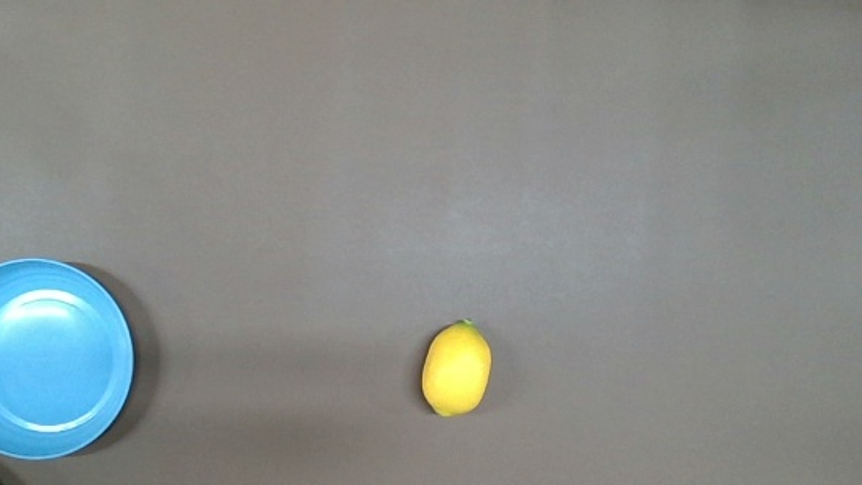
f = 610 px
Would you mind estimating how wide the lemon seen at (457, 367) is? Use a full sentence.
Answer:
The true width of the lemon seen at (457, 367) is 5.9 cm.
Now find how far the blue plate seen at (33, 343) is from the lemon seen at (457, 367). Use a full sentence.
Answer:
In the real scene, the lemon seen at (457, 367) and the blue plate seen at (33, 343) are separated by 41.9 cm, point to point.
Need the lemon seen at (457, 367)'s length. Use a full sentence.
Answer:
The physical length of the lemon seen at (457, 367) comes to roughly 8.4 cm.
